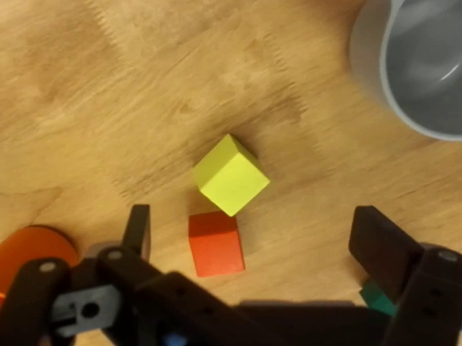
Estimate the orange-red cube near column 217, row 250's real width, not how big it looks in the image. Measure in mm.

approximately 32 mm

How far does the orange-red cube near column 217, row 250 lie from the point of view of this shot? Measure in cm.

approximately 24.5 cm

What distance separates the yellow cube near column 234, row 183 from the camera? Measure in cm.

approximately 22.2 cm

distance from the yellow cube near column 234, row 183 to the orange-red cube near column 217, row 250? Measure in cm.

approximately 5.0 cm

